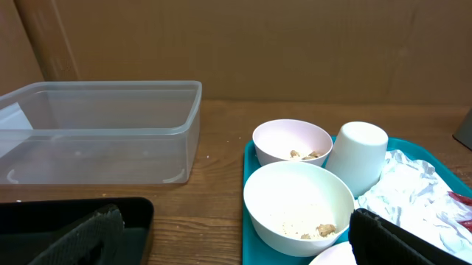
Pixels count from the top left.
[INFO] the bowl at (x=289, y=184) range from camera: 30.4 cm.
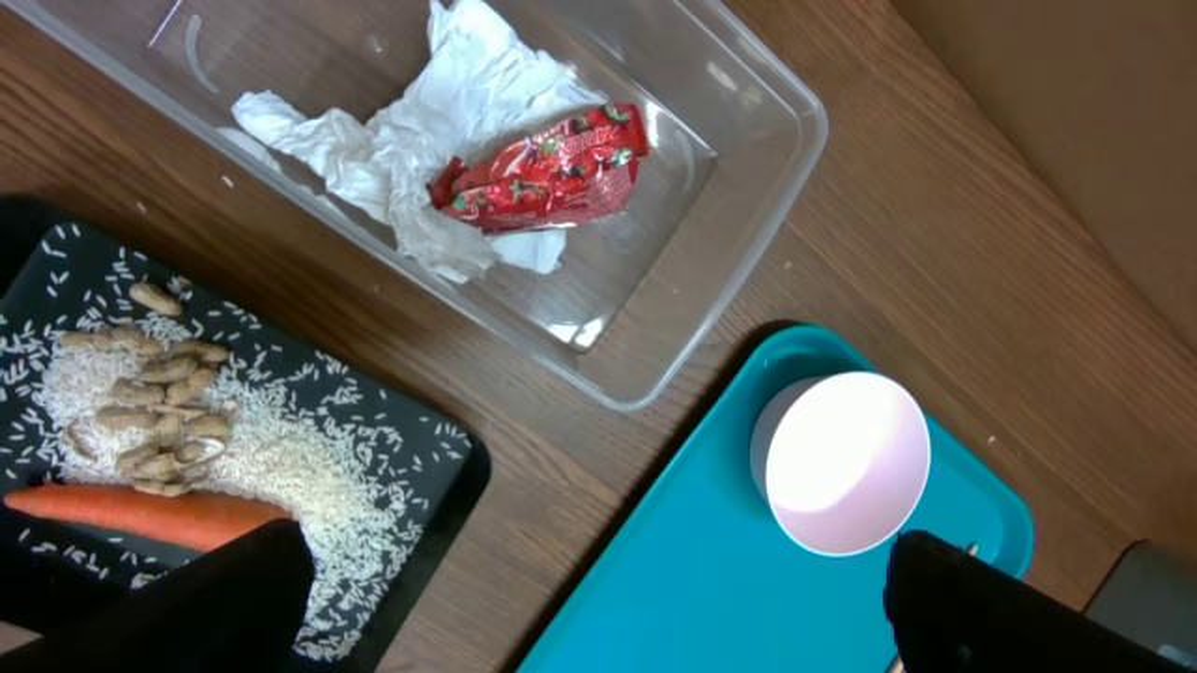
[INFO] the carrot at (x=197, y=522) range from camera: 32.1 cm.
